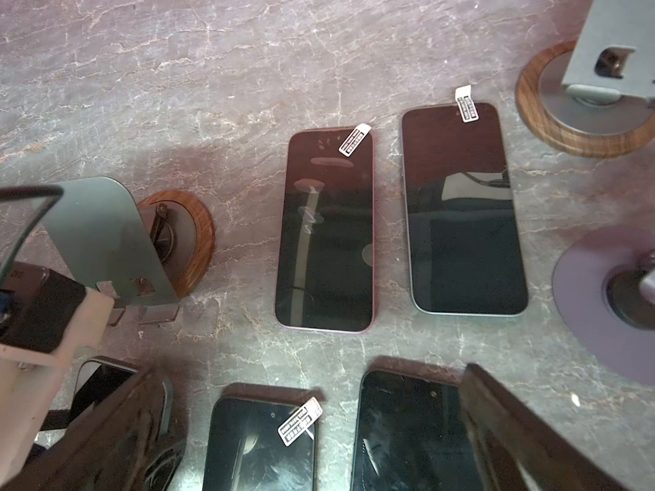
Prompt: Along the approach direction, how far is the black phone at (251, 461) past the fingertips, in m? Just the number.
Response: 0.045

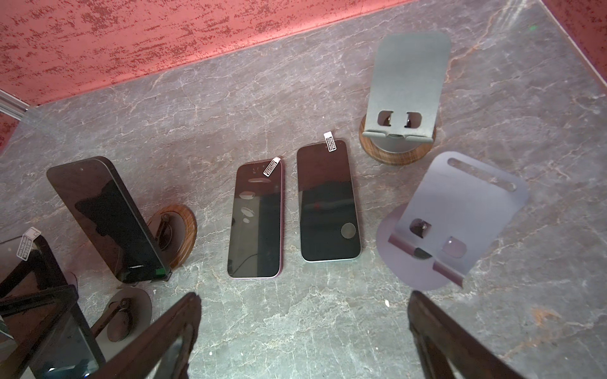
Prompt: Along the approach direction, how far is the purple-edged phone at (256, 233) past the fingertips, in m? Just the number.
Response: 0.157

